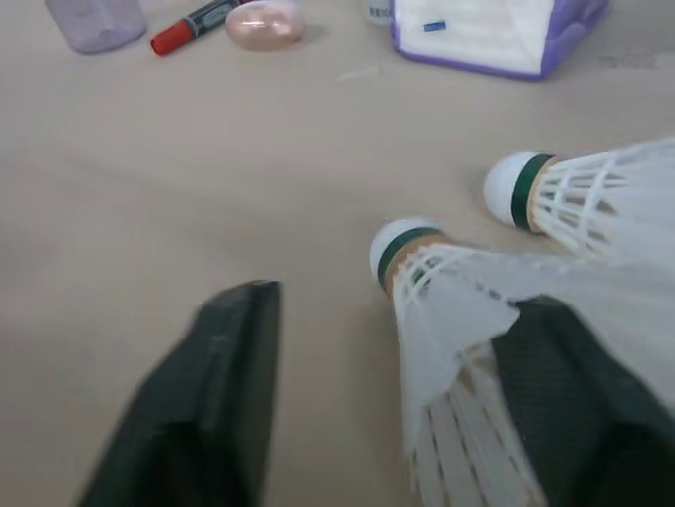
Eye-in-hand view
Input: Can you tell me whether the point at (609,241) or the point at (603,21) is closer to the camera? Use a full sentence.
Output: Measured from the camera, the closer of the point at (609,241) and the point at (603,21) is the point at (609,241).
Input: i need the depth for the point at (429,298)
Use a full sentence.
Output: The image puts the point at (429,298) at a depth of 102 mm.
Input: Not the pixel distance, the real one: how far is the point at (200,44) from the point at (282,48)? Use a full sentence.
Output: Between the point at (200,44) and the point at (282,48), the distance is 78 mm.
Input: How far from the camera would you say the point at (282,48) is? Use a full sentence.
Output: From where the picture was taken, the point at (282,48) is about 301 mm away.
